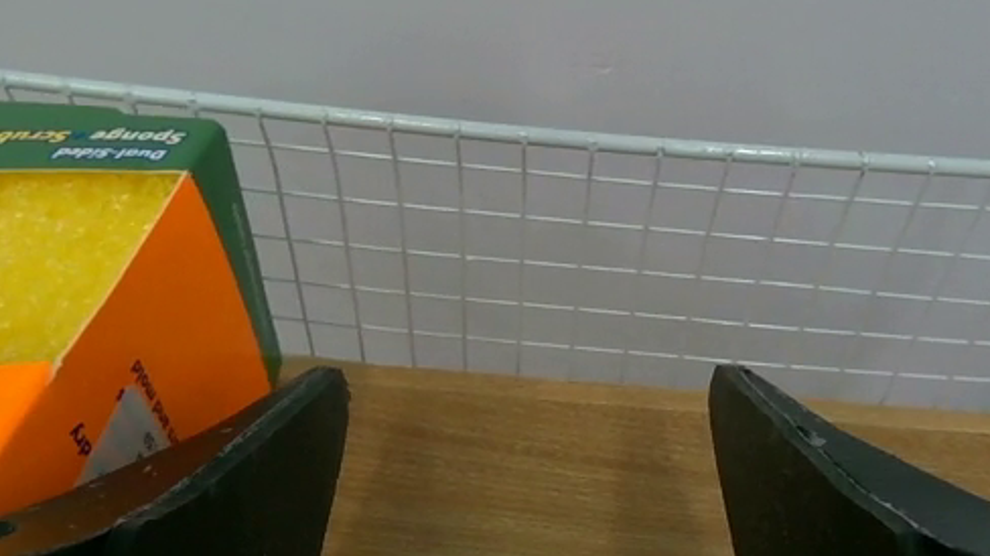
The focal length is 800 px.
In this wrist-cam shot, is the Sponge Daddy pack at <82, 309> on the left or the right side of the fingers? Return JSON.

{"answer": "left"}

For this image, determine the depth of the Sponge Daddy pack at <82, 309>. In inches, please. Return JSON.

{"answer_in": 4.2}

